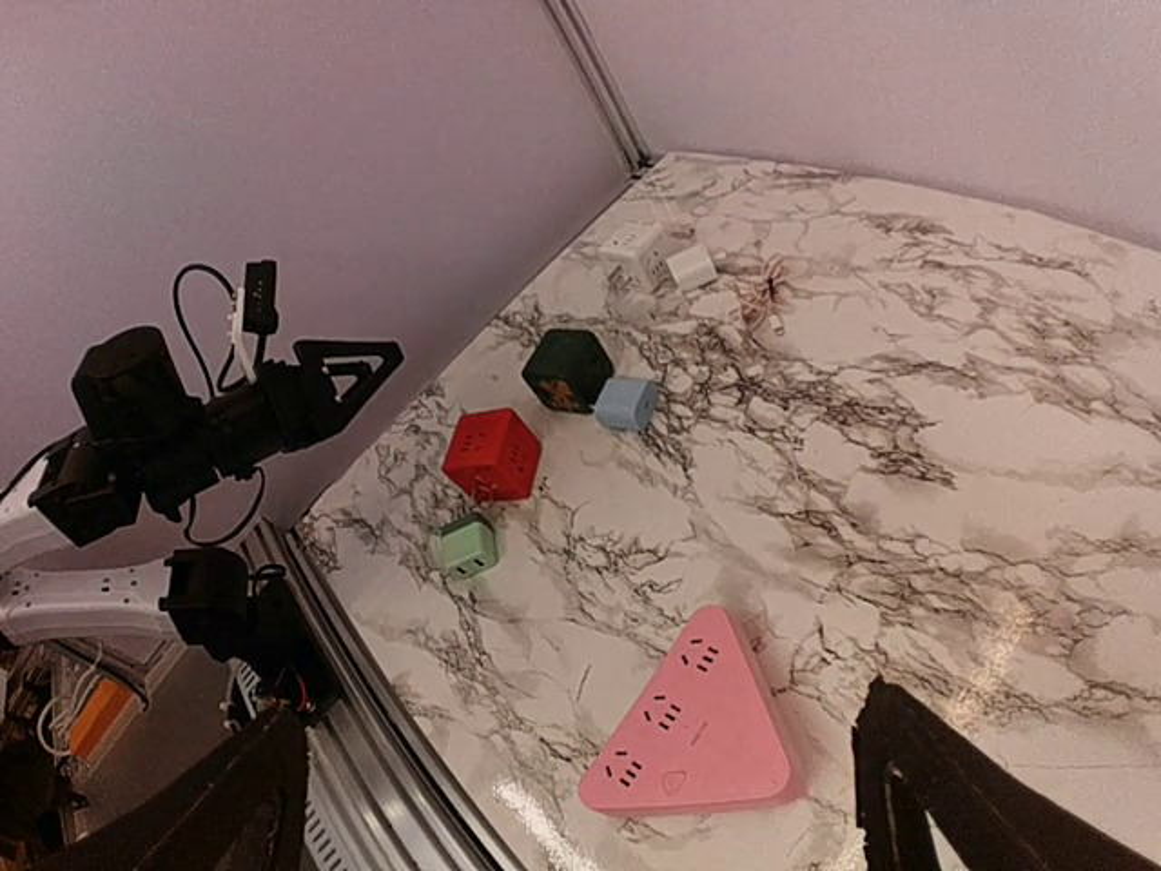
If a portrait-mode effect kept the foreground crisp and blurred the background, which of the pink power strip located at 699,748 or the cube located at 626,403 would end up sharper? the pink power strip
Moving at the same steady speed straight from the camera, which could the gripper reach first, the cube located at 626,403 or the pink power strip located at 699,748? the pink power strip
